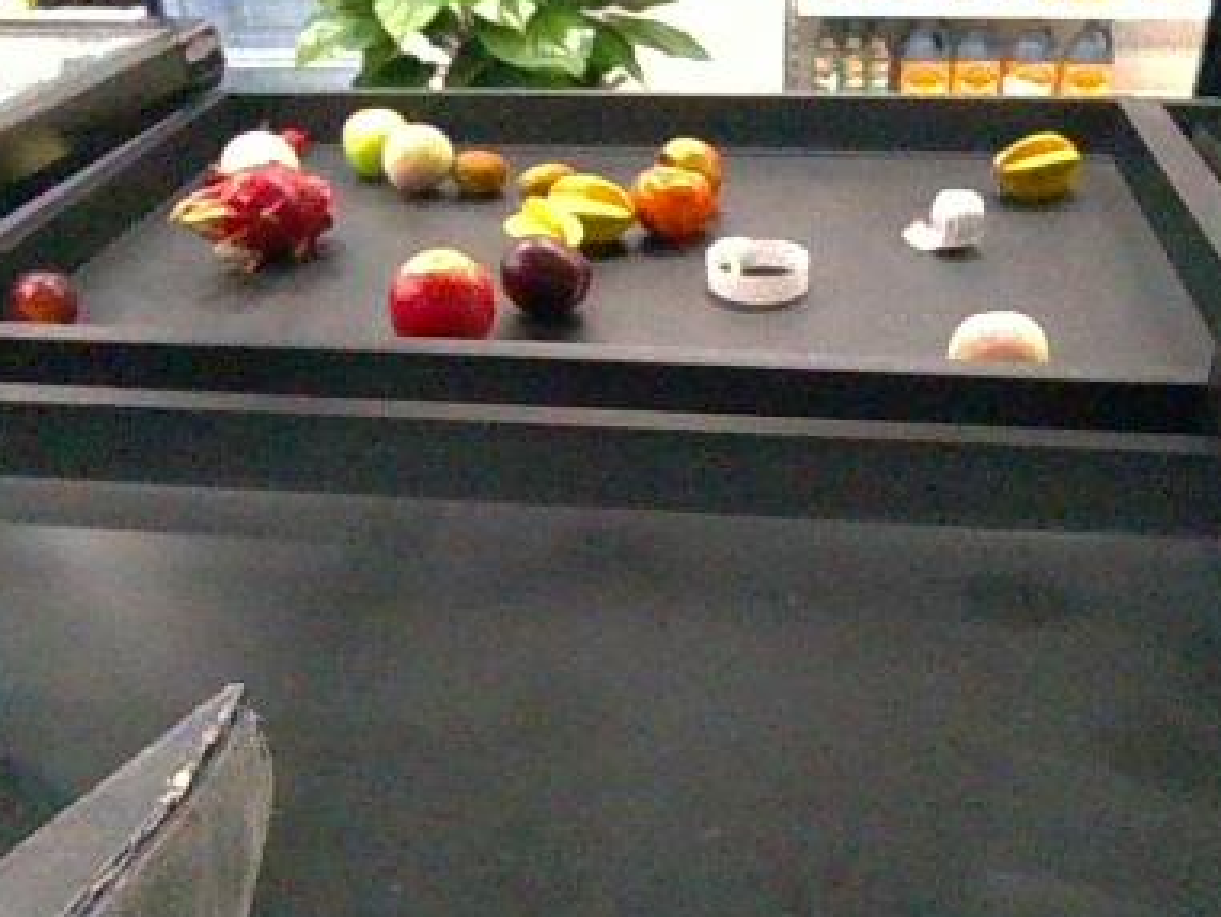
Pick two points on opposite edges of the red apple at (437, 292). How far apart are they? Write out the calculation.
Actual size ≈ 9.1 cm
Edge pixels: (389, 290), (495, 295)
Size in pixels = √((495 - 389)² + (295 - 290)²) = 106 px
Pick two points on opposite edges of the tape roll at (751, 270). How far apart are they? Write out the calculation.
Actual size ≈ 9.8 cm
Edge pixels: (706, 272), (809, 272)
Size in pixels = 809 - 706 = 103 px
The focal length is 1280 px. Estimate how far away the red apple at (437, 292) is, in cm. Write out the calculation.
Distance = focal length · actual size / size in pixels = 1280 · 9.1 / 106 = 109.9 cm
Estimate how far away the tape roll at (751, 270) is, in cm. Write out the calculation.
Distance = focal length · actual size / size in pixels = 1280 · 9.8 / 103 = 121.8 cm
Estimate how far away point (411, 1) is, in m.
2.231
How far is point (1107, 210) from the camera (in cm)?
138.8
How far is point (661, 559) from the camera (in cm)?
86.1
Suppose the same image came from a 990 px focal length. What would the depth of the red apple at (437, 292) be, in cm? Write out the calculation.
Distance = focal length · actual size / size in pixels = 990 · 9.1 / 106 = 85.0 cm
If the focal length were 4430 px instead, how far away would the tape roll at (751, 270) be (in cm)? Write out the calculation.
Distance = focal length · actual size / size in pixels = 4430 · 9.8 / 103 = 421.5 cm
